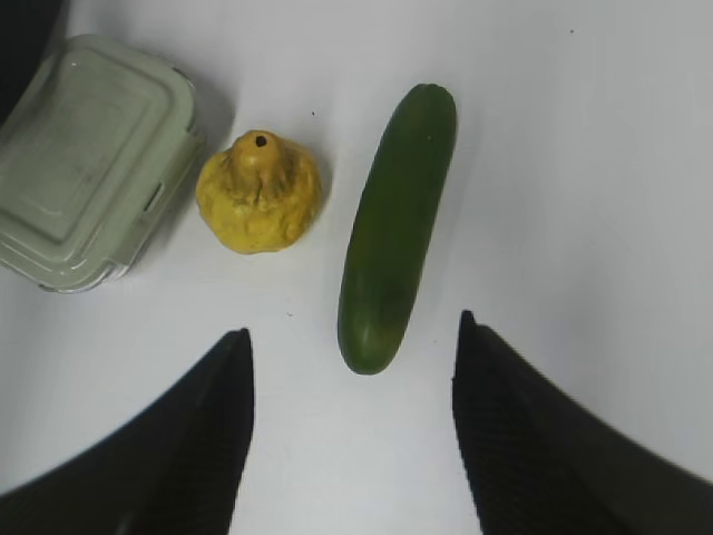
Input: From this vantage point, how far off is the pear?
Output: 29.0 cm.
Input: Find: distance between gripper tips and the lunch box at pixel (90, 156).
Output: 25.0 cm.
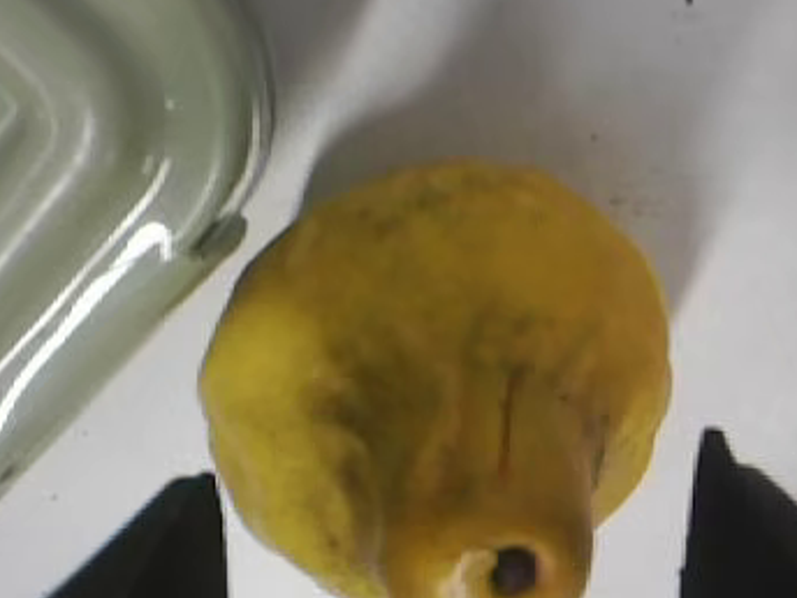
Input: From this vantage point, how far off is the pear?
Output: 14.3 cm.
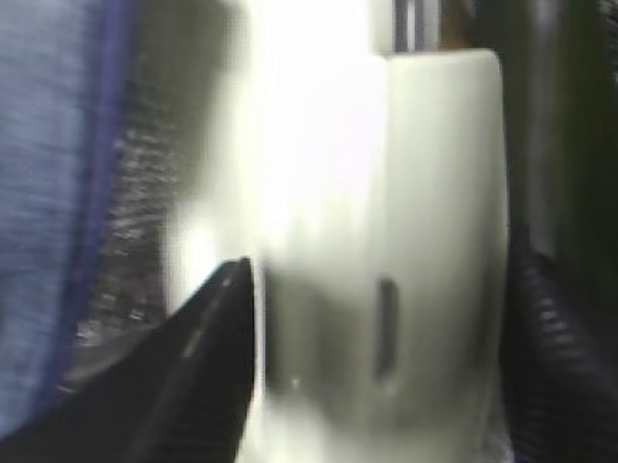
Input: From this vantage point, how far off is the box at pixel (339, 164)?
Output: 10.2 cm.
